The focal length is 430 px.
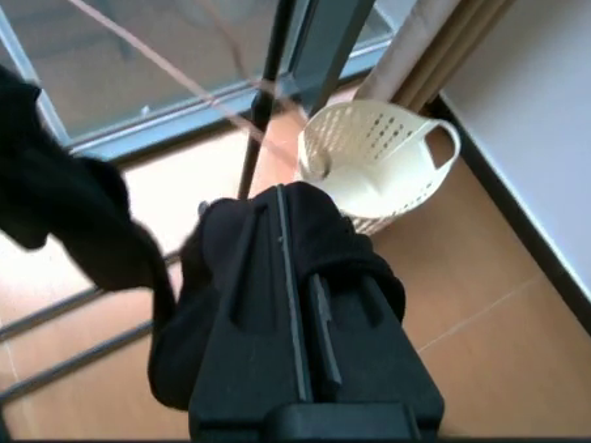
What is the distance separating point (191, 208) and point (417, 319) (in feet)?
2.596

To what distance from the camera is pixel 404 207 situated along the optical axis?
47.31 inches

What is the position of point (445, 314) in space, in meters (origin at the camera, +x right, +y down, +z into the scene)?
(0.464, 0.290, 1.380)

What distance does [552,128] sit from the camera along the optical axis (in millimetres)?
1366

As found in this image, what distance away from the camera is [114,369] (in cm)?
112.3

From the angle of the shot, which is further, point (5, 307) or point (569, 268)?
point (569, 268)

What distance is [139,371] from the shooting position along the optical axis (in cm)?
113.3

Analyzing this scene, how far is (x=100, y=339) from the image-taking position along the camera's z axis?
113.8 centimetres

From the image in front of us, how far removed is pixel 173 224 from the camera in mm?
1318

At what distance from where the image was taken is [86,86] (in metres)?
1.117

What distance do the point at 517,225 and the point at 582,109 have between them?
16.92 inches

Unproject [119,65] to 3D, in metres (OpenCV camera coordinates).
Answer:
(-0.483, -0.428, 1.123)

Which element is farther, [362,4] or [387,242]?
[387,242]

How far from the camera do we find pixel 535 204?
1482 millimetres

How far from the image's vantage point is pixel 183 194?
1.370 meters

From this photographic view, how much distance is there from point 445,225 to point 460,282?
20.6cm

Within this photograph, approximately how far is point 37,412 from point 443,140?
1.623 m

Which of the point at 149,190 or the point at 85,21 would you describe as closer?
the point at 85,21

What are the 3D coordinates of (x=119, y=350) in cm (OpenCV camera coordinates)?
(-49.0, 36.0, 114.3)

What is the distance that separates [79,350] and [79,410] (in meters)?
0.154

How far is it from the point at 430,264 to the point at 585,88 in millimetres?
655
